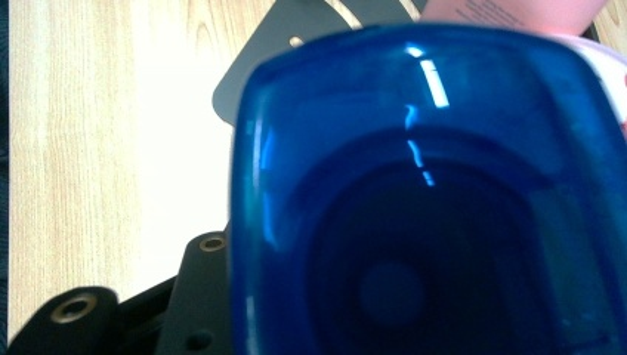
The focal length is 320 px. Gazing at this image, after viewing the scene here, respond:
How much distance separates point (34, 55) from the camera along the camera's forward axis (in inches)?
8.17

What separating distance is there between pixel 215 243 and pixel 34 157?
193mm

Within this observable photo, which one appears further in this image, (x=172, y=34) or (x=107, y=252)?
(x=172, y=34)

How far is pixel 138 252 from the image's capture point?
0.188 metres

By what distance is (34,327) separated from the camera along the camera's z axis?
0.168 ft

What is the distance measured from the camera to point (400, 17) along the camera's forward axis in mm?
217

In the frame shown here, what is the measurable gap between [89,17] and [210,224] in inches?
6.40

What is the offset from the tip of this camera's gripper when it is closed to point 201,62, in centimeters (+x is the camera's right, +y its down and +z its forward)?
(-8.1, -8.1, 9.7)

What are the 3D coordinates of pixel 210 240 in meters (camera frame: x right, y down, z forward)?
(-0.024, 0.015, 0.076)

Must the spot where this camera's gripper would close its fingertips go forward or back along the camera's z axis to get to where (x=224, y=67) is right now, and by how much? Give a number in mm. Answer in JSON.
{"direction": "forward", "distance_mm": 96}

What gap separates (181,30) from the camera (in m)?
0.213

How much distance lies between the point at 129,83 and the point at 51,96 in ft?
0.162

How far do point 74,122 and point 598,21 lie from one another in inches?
14.03

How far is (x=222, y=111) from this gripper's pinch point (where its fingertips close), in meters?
0.121

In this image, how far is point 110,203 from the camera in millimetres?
192

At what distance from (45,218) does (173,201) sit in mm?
76

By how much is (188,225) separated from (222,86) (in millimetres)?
89

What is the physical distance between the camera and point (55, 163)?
0.196 meters

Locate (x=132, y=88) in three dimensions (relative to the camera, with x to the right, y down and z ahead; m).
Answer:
(-0.116, -0.057, 0.205)

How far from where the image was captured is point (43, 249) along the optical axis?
0.187 meters

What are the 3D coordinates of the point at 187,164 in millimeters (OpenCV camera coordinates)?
(-77, -7, 197)

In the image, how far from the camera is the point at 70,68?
0.206 meters

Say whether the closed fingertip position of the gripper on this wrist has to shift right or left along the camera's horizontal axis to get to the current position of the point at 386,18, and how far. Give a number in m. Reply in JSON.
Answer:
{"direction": "right", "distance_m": 0.041}
